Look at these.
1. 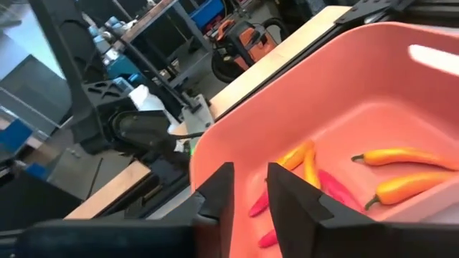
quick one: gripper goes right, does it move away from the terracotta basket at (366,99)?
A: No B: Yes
A
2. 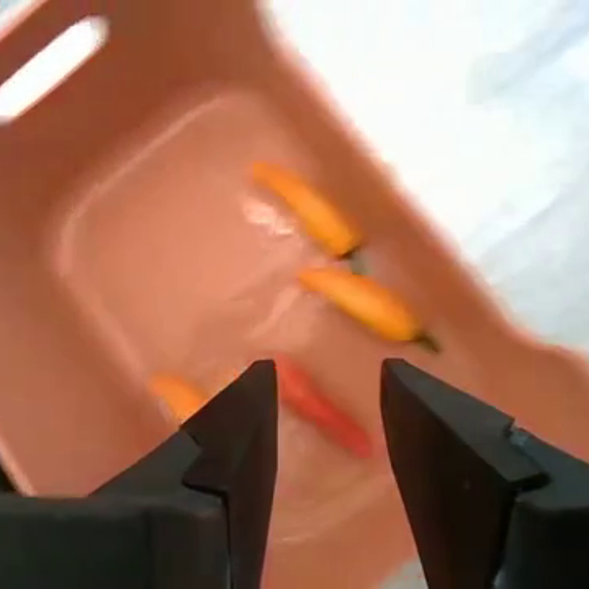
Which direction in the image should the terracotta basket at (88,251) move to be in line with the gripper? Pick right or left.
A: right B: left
A
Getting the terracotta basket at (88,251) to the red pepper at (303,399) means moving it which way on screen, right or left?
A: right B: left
A
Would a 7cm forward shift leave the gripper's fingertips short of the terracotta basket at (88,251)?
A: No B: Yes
B
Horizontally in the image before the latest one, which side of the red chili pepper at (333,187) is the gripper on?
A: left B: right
A
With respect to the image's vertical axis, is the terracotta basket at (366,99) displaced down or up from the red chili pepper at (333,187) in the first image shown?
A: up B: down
A
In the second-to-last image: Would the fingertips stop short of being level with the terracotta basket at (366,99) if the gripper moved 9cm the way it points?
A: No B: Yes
B
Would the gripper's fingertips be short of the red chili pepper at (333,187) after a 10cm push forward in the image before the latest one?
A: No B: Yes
A
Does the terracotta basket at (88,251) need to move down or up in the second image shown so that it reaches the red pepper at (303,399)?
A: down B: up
A
